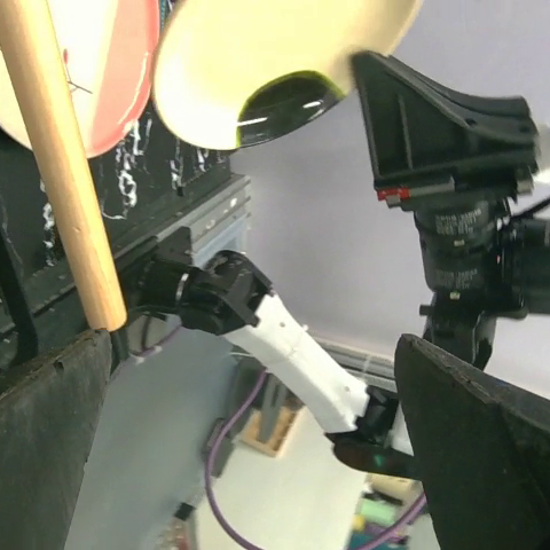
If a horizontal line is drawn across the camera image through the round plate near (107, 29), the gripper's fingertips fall below it.
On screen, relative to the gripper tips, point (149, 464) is lower.
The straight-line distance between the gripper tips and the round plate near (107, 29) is 14.3 inches.
